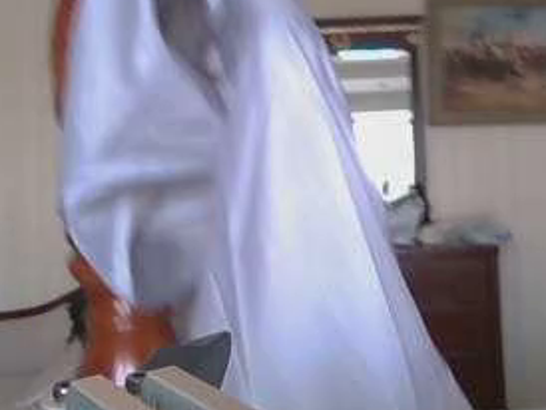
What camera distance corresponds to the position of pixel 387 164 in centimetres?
352.9

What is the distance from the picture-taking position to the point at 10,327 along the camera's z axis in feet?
11.977

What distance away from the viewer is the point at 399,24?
3.524 meters

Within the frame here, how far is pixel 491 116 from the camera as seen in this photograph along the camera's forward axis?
353.5 centimetres

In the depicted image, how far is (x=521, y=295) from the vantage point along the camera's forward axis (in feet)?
11.607

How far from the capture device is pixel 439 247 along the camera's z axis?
3.098m

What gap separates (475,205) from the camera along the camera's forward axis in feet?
11.661

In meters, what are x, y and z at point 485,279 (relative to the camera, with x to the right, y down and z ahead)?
(0.849, 0.299, 3.076)

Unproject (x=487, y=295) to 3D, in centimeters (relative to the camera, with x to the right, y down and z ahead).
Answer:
(85.6, 36.2, 307.3)

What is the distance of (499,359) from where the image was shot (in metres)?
3.074

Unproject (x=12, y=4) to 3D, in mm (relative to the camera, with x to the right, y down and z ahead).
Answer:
(-1188, -929, 3743)

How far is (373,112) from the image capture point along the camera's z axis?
3.542m
